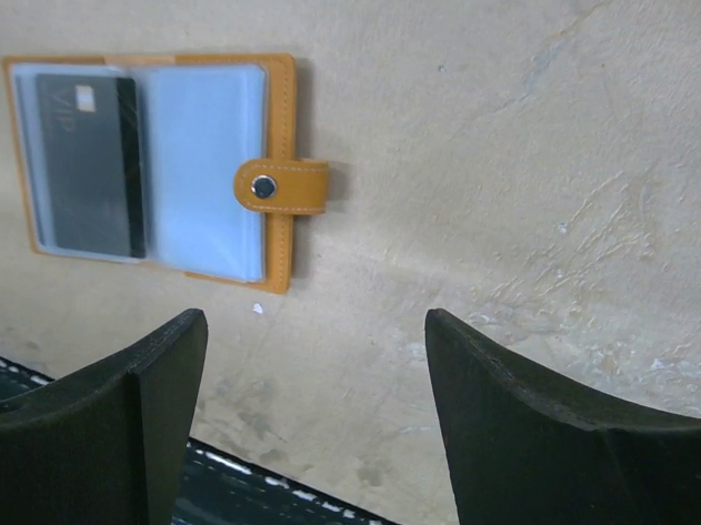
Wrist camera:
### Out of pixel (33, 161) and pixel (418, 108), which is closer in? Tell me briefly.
Closer: pixel (418, 108)

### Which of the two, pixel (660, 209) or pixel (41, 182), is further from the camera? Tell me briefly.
Pixel (41, 182), I'd say.

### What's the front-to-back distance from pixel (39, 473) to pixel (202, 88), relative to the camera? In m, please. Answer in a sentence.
The gap is 0.145 m.

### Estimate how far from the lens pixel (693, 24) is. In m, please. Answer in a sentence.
Its depth is about 0.171 m.

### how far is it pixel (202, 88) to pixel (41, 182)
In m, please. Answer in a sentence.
That's roughly 0.103 m.

